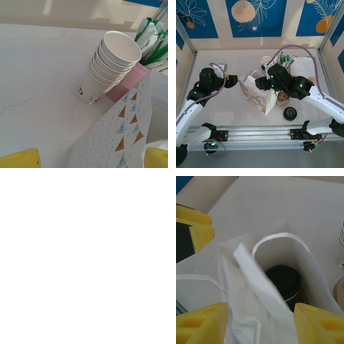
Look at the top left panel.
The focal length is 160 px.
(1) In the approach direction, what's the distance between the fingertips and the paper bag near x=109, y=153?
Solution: 0.052 meters
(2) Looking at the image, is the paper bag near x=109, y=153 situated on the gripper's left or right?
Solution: right
